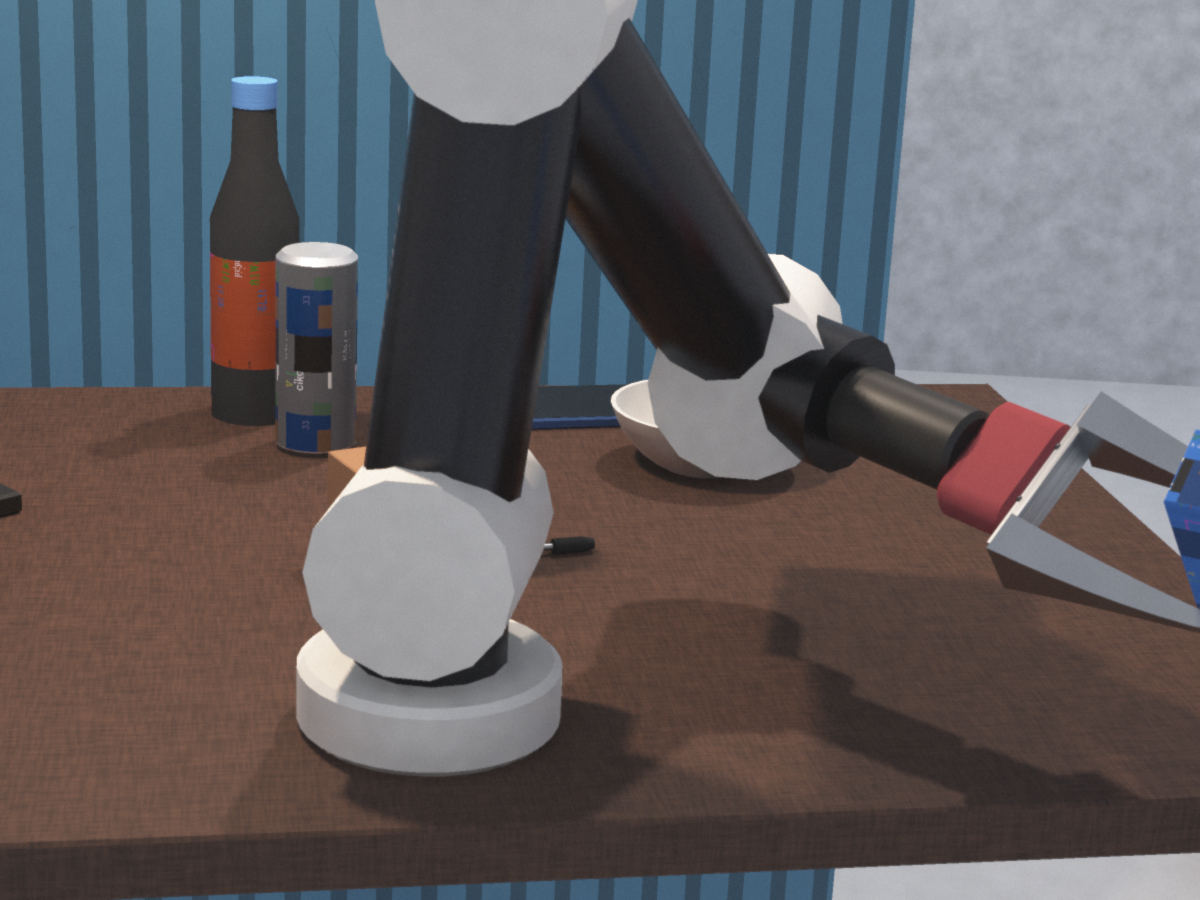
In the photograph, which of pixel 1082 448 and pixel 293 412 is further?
pixel 293 412

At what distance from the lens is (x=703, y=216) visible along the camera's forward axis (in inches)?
42.03

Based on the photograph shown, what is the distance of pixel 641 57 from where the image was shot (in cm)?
100.3

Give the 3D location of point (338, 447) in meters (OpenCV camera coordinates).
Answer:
(-0.172, -0.002, 1.456)

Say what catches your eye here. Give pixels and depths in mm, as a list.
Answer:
- bottle [248, 259]: 1473 mm

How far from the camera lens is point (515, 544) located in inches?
40.14

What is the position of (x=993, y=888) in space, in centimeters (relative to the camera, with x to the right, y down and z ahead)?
(50.2, 55.9, 282.4)

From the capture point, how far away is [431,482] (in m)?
0.998

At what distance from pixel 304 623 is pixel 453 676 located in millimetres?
176

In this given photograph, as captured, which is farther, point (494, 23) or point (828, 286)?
point (828, 286)

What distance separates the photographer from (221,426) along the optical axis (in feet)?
4.944

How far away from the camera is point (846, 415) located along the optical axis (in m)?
1.135

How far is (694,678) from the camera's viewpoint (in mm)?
1154

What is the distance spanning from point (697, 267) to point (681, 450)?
12.5cm

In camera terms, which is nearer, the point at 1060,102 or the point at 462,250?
the point at 462,250

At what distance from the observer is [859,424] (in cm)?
113.0

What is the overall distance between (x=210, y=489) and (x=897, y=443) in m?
0.480

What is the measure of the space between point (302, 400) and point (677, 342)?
1.276ft
